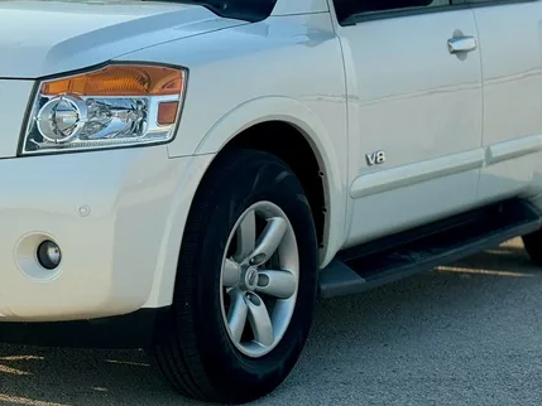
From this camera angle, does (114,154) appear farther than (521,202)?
No

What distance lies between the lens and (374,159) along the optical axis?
5.71 m

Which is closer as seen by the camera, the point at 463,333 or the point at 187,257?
the point at 187,257

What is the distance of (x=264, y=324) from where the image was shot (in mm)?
5119

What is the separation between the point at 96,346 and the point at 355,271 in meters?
1.35

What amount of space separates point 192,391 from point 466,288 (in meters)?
2.57

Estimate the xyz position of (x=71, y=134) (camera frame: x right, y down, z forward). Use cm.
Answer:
(-61, -21, 452)

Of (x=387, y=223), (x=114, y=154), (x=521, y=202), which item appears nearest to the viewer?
(x=114, y=154)

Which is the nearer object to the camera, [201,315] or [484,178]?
[201,315]

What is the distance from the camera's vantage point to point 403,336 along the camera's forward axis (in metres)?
6.13

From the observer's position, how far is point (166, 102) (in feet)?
15.2

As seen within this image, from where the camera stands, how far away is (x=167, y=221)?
4618mm

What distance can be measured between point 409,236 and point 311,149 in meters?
0.96

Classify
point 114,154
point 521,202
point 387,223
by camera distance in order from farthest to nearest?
point 521,202, point 387,223, point 114,154

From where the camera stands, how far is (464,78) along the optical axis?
20.6 feet

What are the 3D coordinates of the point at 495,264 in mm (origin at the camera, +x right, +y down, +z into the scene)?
(1165, 317, 7861)

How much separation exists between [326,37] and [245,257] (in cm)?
94

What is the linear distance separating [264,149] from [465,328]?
1442mm

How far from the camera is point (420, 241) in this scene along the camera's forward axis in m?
6.30

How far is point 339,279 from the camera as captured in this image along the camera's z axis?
18.2ft

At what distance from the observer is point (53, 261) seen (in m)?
4.53

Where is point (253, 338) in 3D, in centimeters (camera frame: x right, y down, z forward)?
(-6, 46, 514)

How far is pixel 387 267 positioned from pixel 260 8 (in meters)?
1.16
